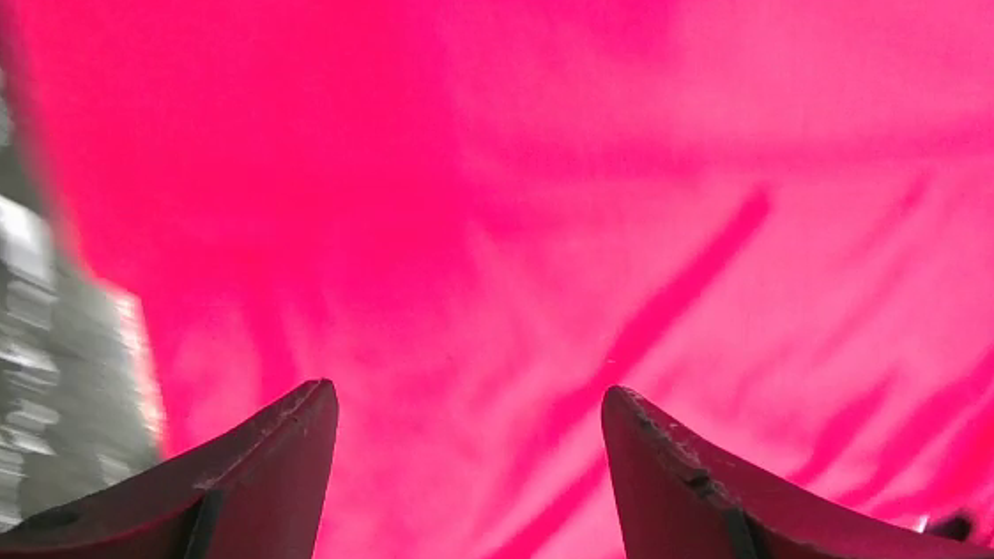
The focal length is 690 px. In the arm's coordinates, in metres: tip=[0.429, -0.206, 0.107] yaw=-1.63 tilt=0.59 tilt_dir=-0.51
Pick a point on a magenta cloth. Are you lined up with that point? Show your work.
Magenta cloth: at (476, 154)
Where the gripper would land: (395, 281)
Error right in the picture ≈ 0.027 m
Error up in the picture ≈ 0.042 m
Picture right, in the arm's axes = (cos(yaw), sin(yaw)) = (cos(-1.63), sin(-1.63)) = (-0.059, -0.998)
Picture up, in the arm's axes = (-sin(yaw), cos(yaw)) = (0.998, -0.059)
Move = error right × picture right + error up × picture up = 0.027 × (-0.059, -0.998) + 0.042 × (0.998, -0.059) = (0.040, -0.029) m
New position = tip + move = (0.429, -0.206) + (0.040, -0.029) = (0.469, -0.235) m
Distance to move = √(0.040² + (-0.029)²) = 0.049 m
Lined up (within 0.02 m)? 0.049 ≥ 0.02, so no
